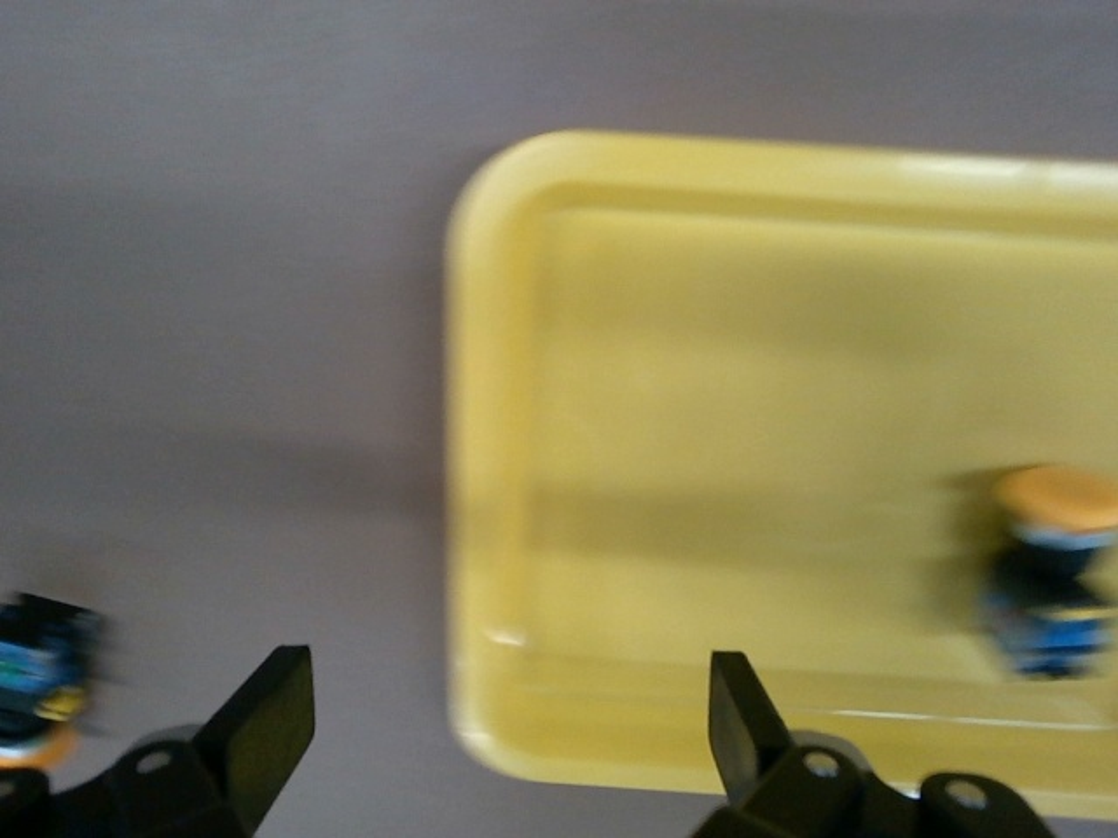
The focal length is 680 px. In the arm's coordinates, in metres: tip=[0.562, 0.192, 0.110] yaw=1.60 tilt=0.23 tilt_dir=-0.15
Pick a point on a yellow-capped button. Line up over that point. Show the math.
Yellow-capped button: pixel (1066, 498)
Going straight down, the gripper lands at: (544, 475)
Gap right in the image ≈ 0.191 m
Gap up in the image ≈ 0.001 m
Image right, in the arm's axes = (cos(yaw), sin(yaw)) = (cos(1.60), sin(1.60)) = (-0.029, 1.000)
Image up, in the arm's axes = (-sin(yaw), cos(yaw)) = (-1.000, -0.029)
Move = gap right × image right + gap up × image up = 0.191 × (-0.029, 1.000) + 0.001 × (-1.000, -0.029) = (-0.007, 0.191) m
New position = tip + move = (0.562, 0.192) + (-0.007, 0.191) = (0.555, 0.383) m
Distance to move = √((-0.007)² + 0.191²) = 0.191 m
Lined up to begin with (within 0.02 m)? 0.191 ≥ 0.02, so no
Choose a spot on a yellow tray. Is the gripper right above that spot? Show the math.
Yellow tray: pixel (752, 367)
Going straight down, the gripper lands at: (544, 475)
Gap right in the image ≈ 0.078 m
Gap up in the image ≈ 0.045 m
Image right, in the arm's axes = (cos(yaw), sin(yaw)) = (cos(1.60), sin(1.60)) = (-0.029, 1.000)
Image up, in the arm's axes = (-sin(yaw), cos(yaw)) = (-1.000, -0.029)
Move = gap right × image right + gap up × image up = 0.078 × (-0.029, 1.000) + 0.045 × (-1.000, -0.029) = (-0.047, 0.077) m
New position = tip + move = (0.562, 0.192) + (-0.047, 0.077) = (0.515, 0.269) m
Distance to move = √((-0.047)² + 0.077²) = 0.090 m
Lined up (within 0.02 m)? 0.090 ≥ 0.02, so no
